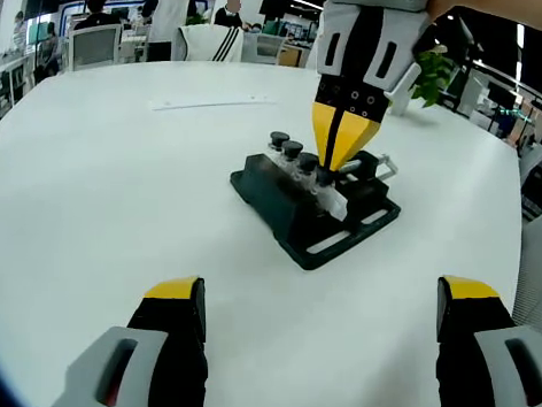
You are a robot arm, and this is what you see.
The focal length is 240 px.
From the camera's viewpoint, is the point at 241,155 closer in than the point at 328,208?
nope
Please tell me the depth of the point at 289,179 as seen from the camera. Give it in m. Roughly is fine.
About 0.21 m from the camera.
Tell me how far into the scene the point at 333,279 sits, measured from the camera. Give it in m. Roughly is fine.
It's roughly 0.18 m from the lens.
